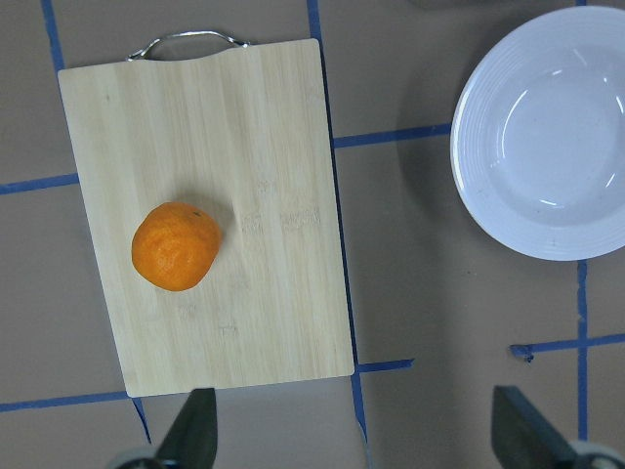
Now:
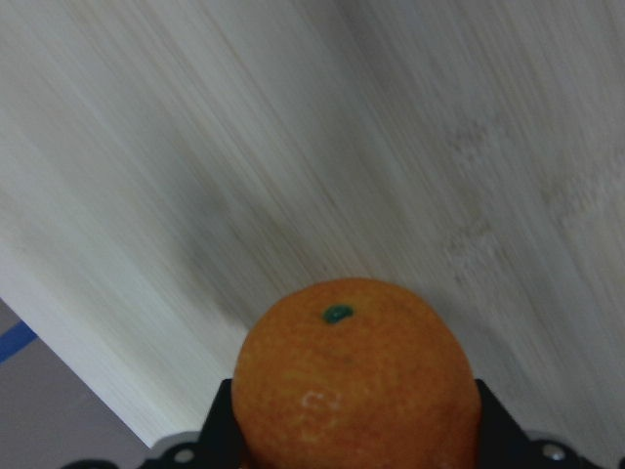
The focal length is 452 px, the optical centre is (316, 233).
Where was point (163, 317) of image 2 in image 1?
[129, 174]
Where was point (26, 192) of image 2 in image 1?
[89, 101]
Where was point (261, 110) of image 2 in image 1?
[198, 102]
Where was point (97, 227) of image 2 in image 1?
[114, 126]
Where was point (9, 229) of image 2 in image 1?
[75, 114]
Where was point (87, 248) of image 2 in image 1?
[106, 133]
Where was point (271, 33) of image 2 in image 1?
[210, 75]
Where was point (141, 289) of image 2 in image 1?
[123, 159]
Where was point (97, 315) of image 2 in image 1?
[99, 164]
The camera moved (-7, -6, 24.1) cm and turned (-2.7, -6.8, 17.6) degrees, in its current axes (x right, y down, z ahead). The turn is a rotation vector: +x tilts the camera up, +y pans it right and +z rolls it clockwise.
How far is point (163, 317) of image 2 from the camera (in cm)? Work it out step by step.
Match in image 1: (129, 174)
Lens distortion: small
Corrected for the turn = (129, 174) rotated by (2.7, 6.8, -17.6) degrees = (176, 205)
Parallax in y = 205 - 317 = -112 px
Pixels from centre = 205 - 233 = -28 px
Depth = (focal length * move down - pixels from centre * move ahead) / parallax = (452 * (-6) - (-28) * 24.1) / (-112) = (-2712 - (-674.8)) / (-112) = -2037.2 / (-112) = 18.2 cm
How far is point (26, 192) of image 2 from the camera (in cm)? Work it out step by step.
Match in image 1: (89, 101)
Lens distortion: small
Corrected for the turn = (89, 101) rotated by (2.7, 6.8, -17.6) degrees = (119, 150)
Parallax in x = 119 - 26 = 93 px
Pixels from centre = 119 - 316 = -197 px
Depth = (focal length * move right - pixels from centre * move ahead) / parallax = (452 * (-7) - (-197) * 24.1) / 93 = (-3164 - (-4747.7)) / 93 = 1583.7 / 93 = 17.0 cm
